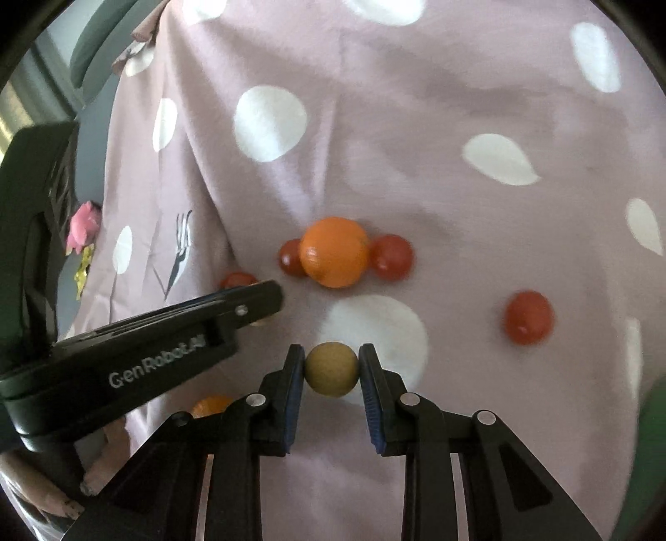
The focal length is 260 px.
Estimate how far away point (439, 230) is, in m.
0.16
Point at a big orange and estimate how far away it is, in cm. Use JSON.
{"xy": [335, 252], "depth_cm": 14.7}
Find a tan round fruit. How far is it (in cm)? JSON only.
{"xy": [332, 368], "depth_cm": 10.0}
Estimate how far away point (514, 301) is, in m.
0.11
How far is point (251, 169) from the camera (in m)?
0.18
